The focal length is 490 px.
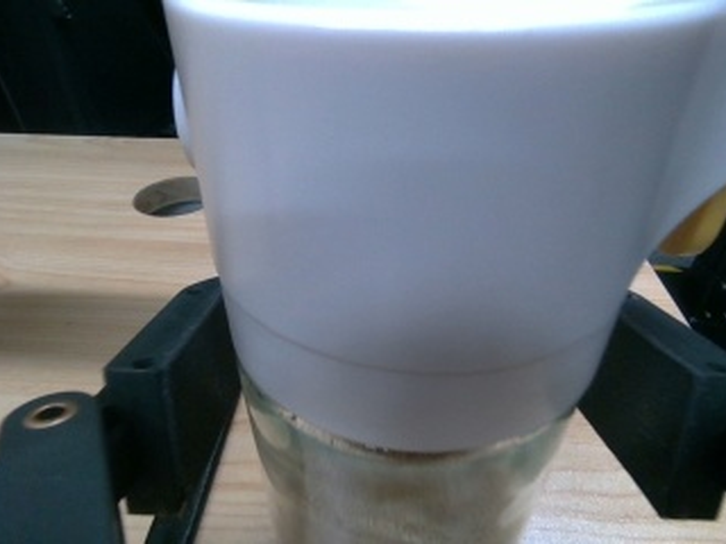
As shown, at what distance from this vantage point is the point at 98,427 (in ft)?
0.197

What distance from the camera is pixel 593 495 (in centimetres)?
15.4

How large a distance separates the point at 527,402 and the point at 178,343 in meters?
0.050

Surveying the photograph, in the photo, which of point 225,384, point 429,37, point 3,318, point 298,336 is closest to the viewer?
point 429,37

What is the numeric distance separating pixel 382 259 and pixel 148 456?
0.046 meters

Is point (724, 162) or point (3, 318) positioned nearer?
point (724, 162)

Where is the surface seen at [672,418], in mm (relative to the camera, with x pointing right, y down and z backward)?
(44, 21, -70)

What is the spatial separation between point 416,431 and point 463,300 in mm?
22

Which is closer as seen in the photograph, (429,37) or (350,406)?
(429,37)

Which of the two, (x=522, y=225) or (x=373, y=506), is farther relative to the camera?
(x=373, y=506)

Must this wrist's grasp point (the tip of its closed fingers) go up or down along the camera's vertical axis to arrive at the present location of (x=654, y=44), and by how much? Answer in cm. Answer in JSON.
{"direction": "up", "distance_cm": 2.6}

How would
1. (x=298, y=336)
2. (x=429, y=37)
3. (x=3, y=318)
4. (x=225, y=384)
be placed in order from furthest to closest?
(x=3, y=318) > (x=225, y=384) > (x=298, y=336) > (x=429, y=37)

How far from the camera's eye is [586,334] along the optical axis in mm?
65

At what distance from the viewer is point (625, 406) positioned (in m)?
0.080

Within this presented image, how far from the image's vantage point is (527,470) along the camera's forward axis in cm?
7.8

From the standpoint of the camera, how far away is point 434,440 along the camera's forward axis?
0.220 feet

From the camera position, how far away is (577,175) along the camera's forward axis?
4.8 cm

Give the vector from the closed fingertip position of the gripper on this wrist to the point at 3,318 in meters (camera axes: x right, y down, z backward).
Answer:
(-0.164, 0.014, -0.098)

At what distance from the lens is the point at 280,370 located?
0.068 metres

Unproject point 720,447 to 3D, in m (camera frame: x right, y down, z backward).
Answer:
(0.049, 0.024, -0.068)

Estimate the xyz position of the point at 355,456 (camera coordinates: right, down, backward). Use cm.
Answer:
(-0.1, 2.6, -7.0)

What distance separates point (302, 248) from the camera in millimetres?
55

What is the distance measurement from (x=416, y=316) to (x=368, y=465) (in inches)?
1.12

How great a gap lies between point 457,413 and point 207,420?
41mm

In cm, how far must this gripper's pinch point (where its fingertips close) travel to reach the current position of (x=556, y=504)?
9.2

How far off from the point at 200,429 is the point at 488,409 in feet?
0.145

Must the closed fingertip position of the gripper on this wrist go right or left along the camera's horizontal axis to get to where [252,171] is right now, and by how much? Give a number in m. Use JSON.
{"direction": "left", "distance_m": 0.020}
